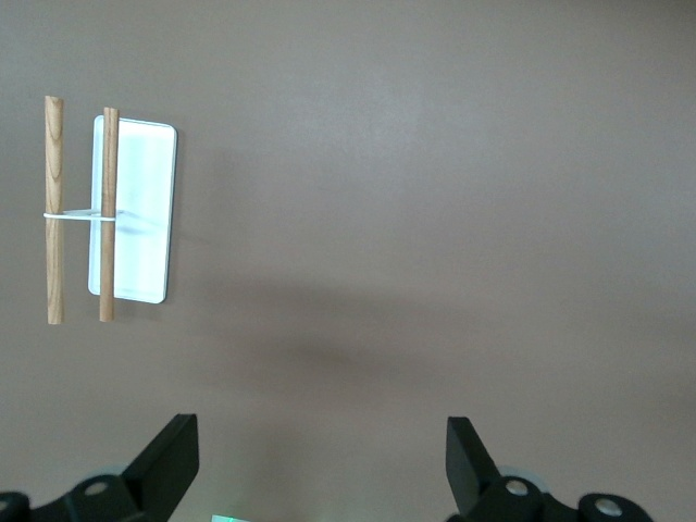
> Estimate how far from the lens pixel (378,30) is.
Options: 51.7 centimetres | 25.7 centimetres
51.7 centimetres
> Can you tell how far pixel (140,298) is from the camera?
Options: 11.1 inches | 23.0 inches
23.0 inches
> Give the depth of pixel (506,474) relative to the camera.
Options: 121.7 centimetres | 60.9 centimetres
60.9 centimetres
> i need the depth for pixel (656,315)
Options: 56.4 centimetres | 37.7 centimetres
56.4 centimetres
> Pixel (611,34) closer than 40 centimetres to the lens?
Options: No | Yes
No
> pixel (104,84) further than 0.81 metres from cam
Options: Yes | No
No
